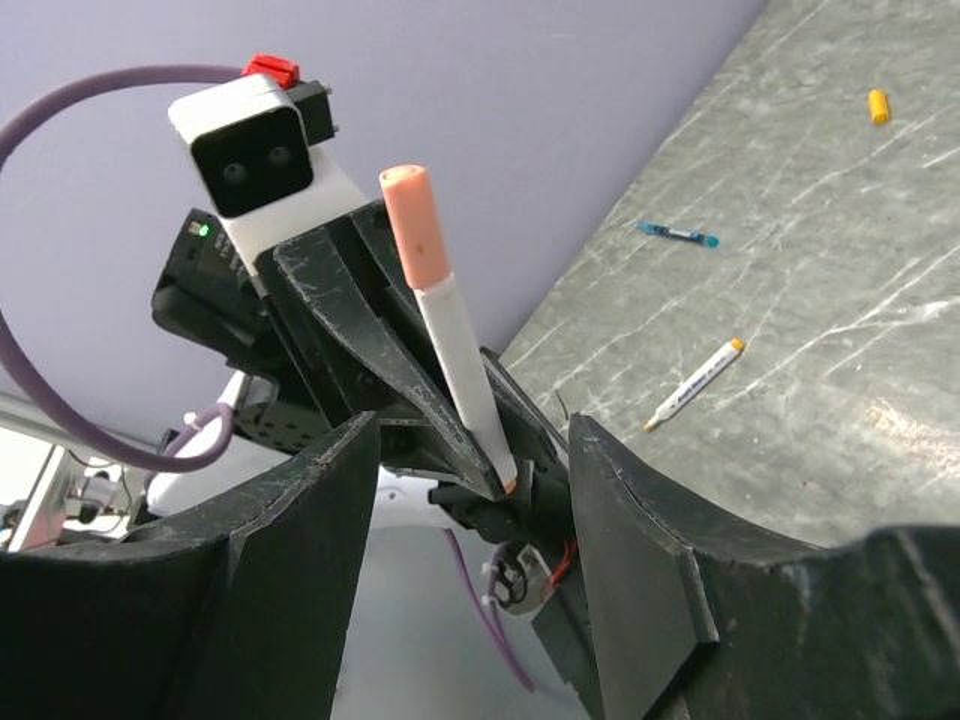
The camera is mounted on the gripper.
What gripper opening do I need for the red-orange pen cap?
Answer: Approx. 1.2 cm
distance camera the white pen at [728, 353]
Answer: Approx. 50.3 cm
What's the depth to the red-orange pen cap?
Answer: Approx. 14.5 cm
